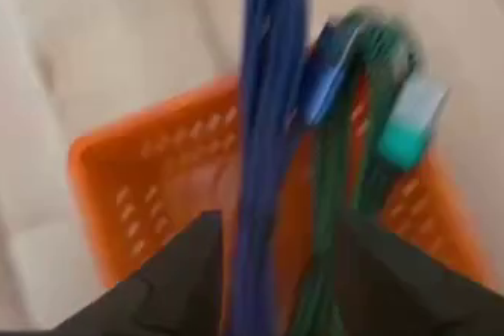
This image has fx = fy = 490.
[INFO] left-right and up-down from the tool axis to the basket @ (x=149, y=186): Left by 0.044 meters, down by 0.029 meters
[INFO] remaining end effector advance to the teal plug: 0.036 meters
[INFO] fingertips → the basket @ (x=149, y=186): 0.099 meters
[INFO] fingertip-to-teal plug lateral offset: Right by 0.040 meters
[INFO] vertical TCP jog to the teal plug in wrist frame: Up by 0.013 meters
